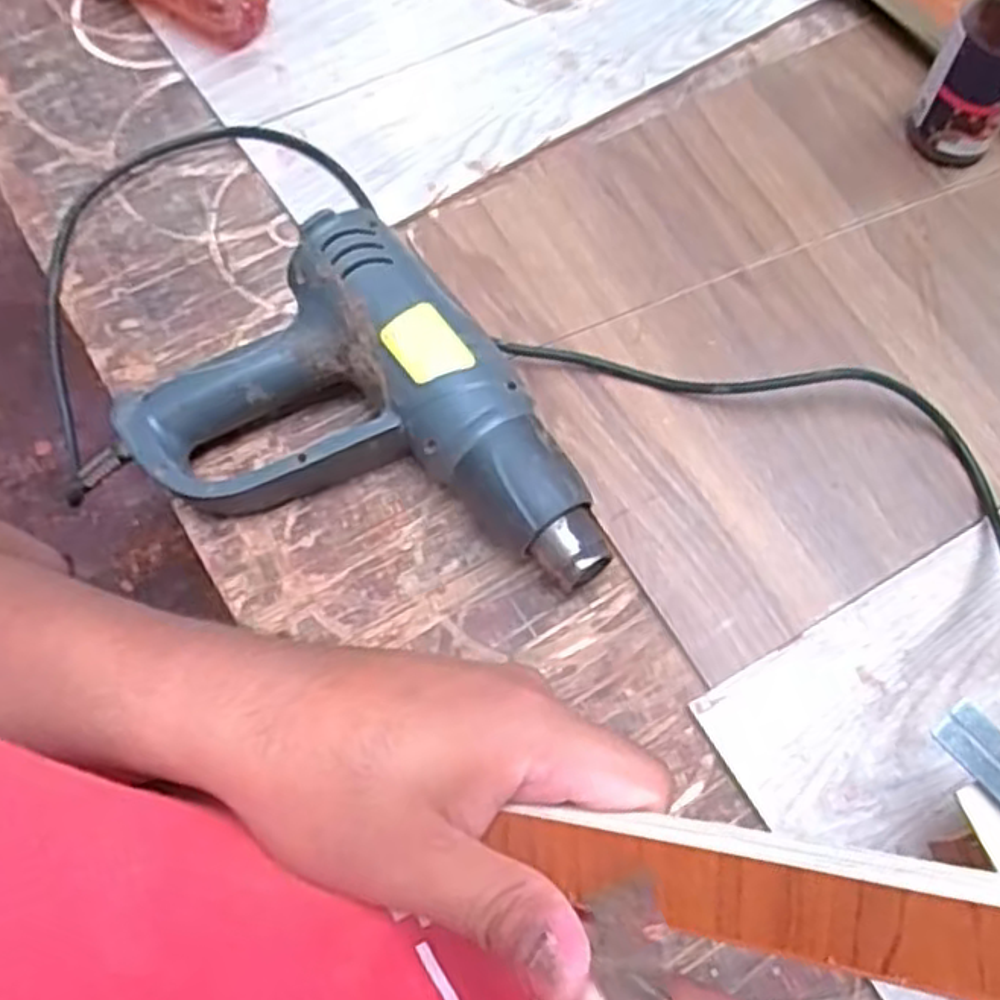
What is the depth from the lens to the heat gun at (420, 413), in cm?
52.4
